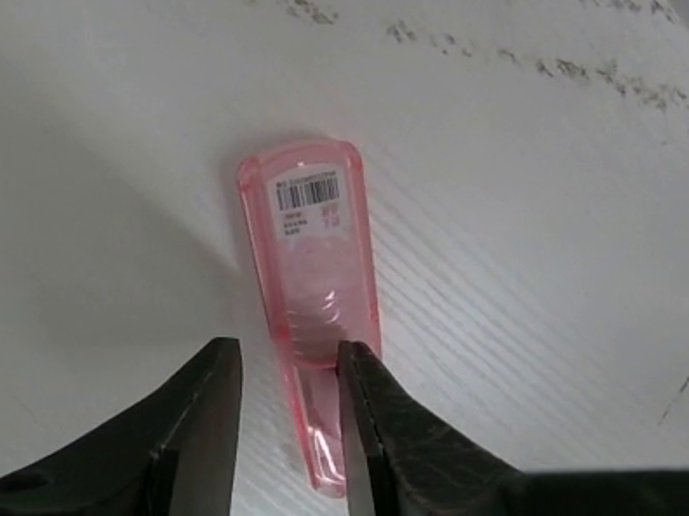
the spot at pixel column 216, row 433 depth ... 11 cm
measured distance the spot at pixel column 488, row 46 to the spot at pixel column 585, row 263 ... 6 cm
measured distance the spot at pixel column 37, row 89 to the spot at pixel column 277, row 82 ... 5 cm
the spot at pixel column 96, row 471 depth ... 8 cm
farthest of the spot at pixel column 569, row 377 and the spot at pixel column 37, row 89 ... the spot at pixel column 569, row 377
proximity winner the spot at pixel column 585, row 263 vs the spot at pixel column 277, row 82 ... the spot at pixel column 277, row 82
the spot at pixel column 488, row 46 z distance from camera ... 16 cm
